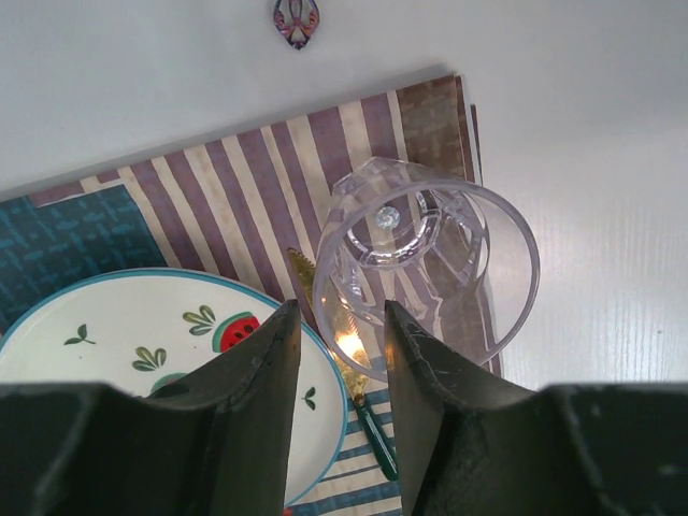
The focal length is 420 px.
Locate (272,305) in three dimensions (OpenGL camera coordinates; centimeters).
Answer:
(-4.0, -2.5, -22.2)

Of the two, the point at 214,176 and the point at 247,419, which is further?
the point at 214,176

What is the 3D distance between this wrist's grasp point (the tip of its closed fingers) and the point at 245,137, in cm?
10.7

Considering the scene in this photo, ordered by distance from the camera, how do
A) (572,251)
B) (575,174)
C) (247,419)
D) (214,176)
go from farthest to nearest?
(572,251) → (575,174) → (214,176) → (247,419)

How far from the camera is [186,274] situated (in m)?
0.210

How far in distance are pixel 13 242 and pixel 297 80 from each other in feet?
0.553

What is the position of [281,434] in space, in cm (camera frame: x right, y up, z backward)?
(-1.5, -4.0, -9.6)

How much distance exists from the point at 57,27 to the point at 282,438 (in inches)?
7.92

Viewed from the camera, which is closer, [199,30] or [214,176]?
[199,30]

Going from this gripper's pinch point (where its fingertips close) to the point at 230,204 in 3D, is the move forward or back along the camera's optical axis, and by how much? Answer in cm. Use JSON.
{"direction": "forward", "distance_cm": 7.1}

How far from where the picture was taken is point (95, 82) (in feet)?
0.631

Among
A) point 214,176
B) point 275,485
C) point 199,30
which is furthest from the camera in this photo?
point 214,176

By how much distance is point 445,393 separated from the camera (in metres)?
0.069

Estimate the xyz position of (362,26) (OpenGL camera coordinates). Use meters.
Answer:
(0.007, 0.109, -0.194)

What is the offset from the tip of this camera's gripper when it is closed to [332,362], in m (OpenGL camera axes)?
(-0.006, -0.042, -0.093)

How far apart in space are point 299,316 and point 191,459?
8.6 cm

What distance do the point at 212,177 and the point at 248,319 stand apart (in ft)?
0.268

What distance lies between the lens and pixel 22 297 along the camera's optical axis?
0.229 m

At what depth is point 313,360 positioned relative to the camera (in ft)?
0.831

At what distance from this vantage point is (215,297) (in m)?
0.230

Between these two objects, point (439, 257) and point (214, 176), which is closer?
point (214, 176)

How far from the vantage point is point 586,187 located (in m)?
0.239

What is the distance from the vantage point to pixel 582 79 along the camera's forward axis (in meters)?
0.214

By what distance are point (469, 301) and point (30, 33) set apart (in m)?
0.260

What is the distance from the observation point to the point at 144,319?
0.767ft

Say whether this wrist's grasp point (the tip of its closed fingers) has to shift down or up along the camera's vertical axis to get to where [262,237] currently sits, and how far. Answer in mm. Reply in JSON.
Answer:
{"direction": "up", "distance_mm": 30}

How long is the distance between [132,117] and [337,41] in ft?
0.343
